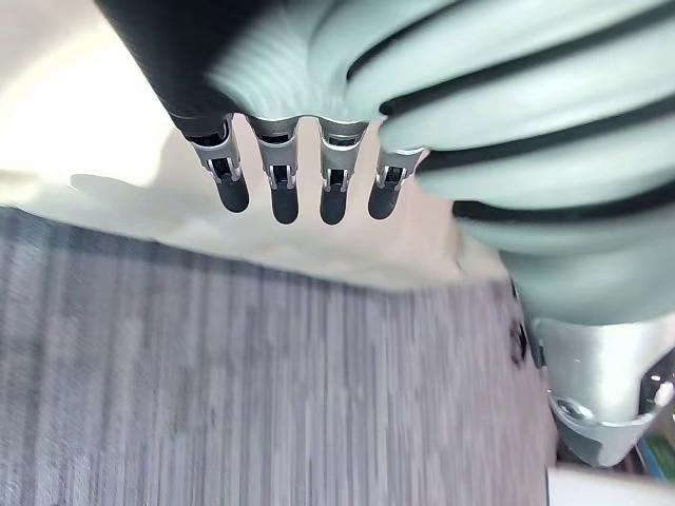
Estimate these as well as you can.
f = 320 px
What's the range from the camera to the spot at (301, 375)?

88.1 cm

Compute the norm of the vector from the spot at (180, 98) to the spot at (265, 478).

92.3 cm

Can you tell how far the spot at (132, 451) is from the camera?

55.9 cm

From the camera, how far is the spot at (364, 444)?

109.6 cm

